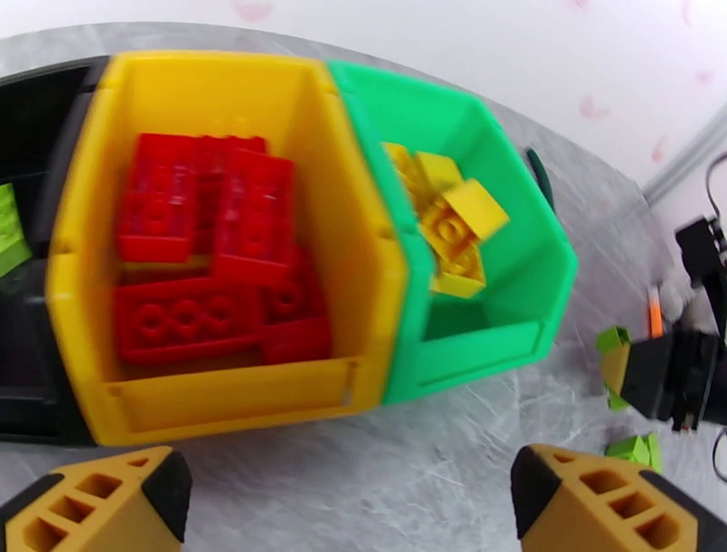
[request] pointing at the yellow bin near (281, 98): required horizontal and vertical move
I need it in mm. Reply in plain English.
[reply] Translate 43 mm to the left and 89 mm up.
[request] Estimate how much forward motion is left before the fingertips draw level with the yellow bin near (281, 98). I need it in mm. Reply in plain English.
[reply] 165 mm ahead.
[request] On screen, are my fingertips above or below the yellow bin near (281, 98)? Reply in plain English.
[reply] In the picture, the fingertips are below the yellow bin near (281, 98).
